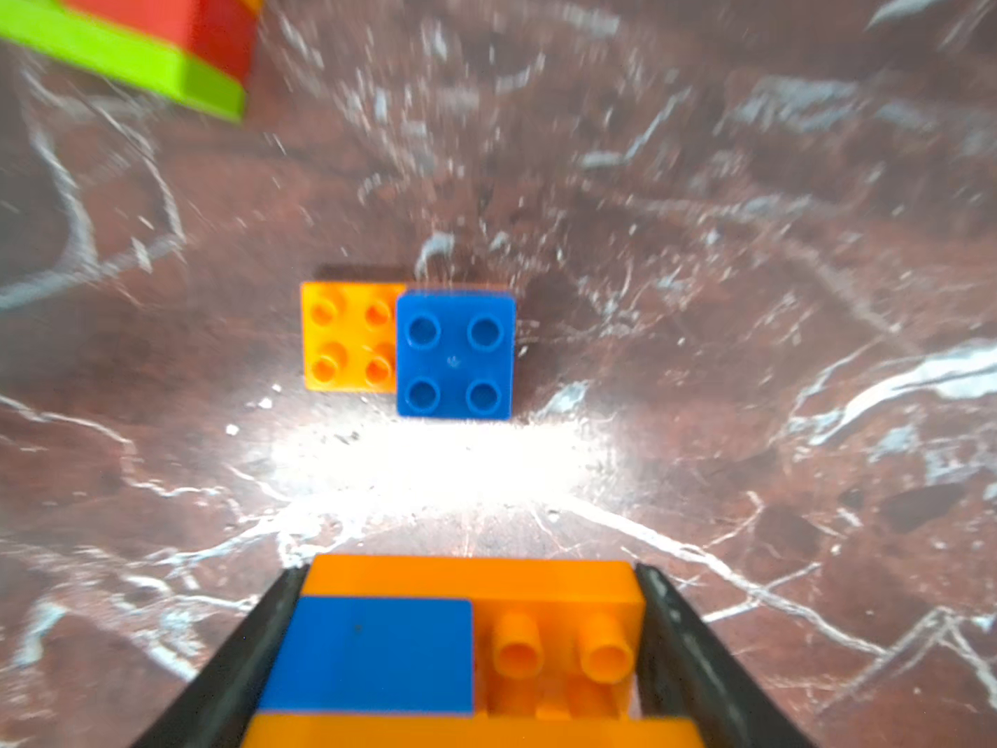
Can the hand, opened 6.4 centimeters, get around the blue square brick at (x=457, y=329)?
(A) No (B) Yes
B
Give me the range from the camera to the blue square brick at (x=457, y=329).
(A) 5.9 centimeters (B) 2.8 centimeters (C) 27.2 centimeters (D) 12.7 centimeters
D
